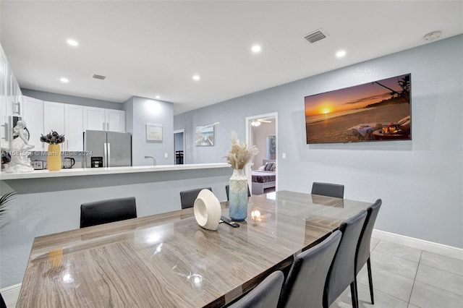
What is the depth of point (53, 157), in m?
2.01
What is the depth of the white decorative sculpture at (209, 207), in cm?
127.3
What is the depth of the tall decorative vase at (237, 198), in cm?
146.0
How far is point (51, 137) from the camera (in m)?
1.94
